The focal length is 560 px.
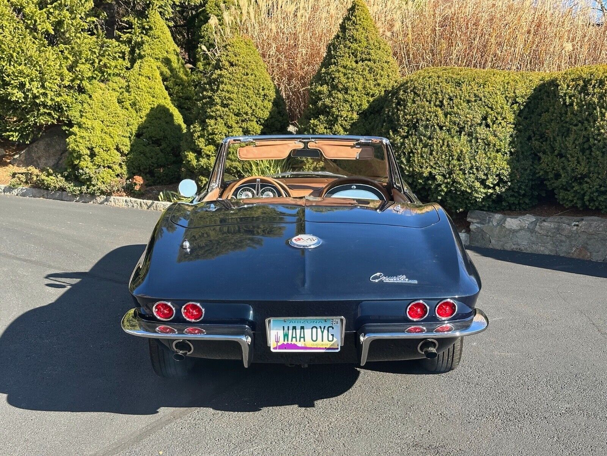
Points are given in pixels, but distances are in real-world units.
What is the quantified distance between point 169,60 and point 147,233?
5988mm

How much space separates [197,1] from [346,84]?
6591mm

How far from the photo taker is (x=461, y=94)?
7.22 m

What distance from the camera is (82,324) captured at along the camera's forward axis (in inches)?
165

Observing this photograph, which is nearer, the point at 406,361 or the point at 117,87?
the point at 406,361

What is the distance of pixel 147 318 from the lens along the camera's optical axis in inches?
105

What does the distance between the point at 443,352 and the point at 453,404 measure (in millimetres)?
285

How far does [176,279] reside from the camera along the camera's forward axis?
2662mm

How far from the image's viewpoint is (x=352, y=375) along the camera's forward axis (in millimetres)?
3357

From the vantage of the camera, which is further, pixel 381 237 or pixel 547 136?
pixel 547 136

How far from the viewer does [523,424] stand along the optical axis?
9.20 feet

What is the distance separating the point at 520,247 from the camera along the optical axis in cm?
698

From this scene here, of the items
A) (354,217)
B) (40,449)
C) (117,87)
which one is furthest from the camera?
(117,87)

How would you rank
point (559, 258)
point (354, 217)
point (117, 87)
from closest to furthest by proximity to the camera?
point (354, 217) < point (559, 258) < point (117, 87)

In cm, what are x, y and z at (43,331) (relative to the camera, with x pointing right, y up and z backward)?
(-189, -75, -406)

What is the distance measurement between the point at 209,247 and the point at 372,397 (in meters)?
1.23

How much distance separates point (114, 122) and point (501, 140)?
7289 millimetres

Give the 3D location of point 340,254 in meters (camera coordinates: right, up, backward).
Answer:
(0.19, -0.13, -2.80)

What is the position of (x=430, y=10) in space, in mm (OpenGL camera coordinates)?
(2289, 3925, -10078)

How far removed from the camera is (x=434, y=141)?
720 centimetres

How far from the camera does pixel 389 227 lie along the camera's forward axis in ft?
10.2

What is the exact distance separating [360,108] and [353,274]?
20.5 ft

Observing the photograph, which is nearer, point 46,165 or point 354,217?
point 354,217
